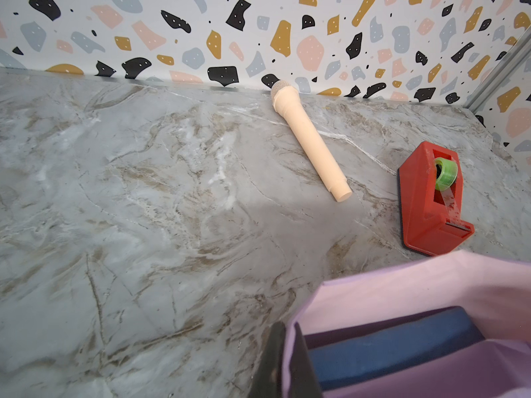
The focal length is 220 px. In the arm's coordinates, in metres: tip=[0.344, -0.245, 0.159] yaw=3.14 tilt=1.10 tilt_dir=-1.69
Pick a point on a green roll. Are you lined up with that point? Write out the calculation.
Green roll: pixel (446, 166)
Where the gripper would land, going straight down: (251, 362)
Offset right in the picture ≈ 0.237 m
Offset up in the picture ≈ 0.205 m
Picture right, in the arm's axes = (cos(yaw), sin(yaw)) = (cos(3.14), sin(3.14)) = (-1.000, 0.002)
Picture up, in the arm's axes = (-sin(yaw), cos(yaw)) = (-0.002, -1.000)
Move = offset right × picture right + offset up × picture up = 0.237 × (-1.000, 0.002) + 0.205 × (-0.002, -1.000) = (-0.237, -0.205) m
New position = tip + move = (0.344, -0.245) + (-0.237, -0.205) = (0.107, -0.450) m
Length of the move = √((-0.237)² + (-0.205)²) = 0.313 m
Lined up (within 0.02 m)? 0.313 ≥ 0.02, so no
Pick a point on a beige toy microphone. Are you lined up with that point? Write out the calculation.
Beige toy microphone: pixel (284, 94)
Where the gripper would land, going straight down: (251, 362)
Offset right in the picture ≈ 0.019 m
Offset up in the picture ≈ 0.354 m
Picture right, in the arm's axes = (cos(yaw), sin(yaw)) = (cos(3.14), sin(3.14)) = (-1.000, 0.002)
Picture up, in the arm's axes = (-sin(yaw), cos(yaw)) = (-0.002, -1.000)
Move = offset right × picture right + offset up × picture up = 0.019 × (-1.000, 0.002) + 0.354 × (-0.002, -1.000) = (-0.020, -0.354) m
New position = tip + move = (0.344, -0.245) + (-0.020, -0.354) = (0.324, -0.599) m
Length of the move = √((-0.020)² + (-0.354)²) = 0.355 m
Lined up (within 0.02 m)? 0.355 ≥ 0.02, so no
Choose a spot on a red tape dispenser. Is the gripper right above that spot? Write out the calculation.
Red tape dispenser: pixel (428, 176)
Where the gripper would land, going straight down: (251, 362)
Offset right in the picture ≈ 0.220 m
Offset up in the picture ≈ 0.199 m
Picture right, in the arm's axes = (cos(yaw), sin(yaw)) = (cos(3.14), sin(3.14)) = (-1.000, 0.002)
Picture up, in the arm's axes = (-sin(yaw), cos(yaw)) = (-0.002, -1.000)
Move = offset right × picture right + offset up × picture up = 0.220 × (-1.000, 0.002) + 0.199 × (-0.002, -1.000) = (-0.220, -0.199) m
New position = tip + move = (0.344, -0.245) + (-0.220, -0.199) = (0.124, -0.444) m
Length of the move = √((-0.220)² + (-0.199)²) = 0.297 m
Lined up (within 0.02 m)? 0.297 ≥ 0.02, so no
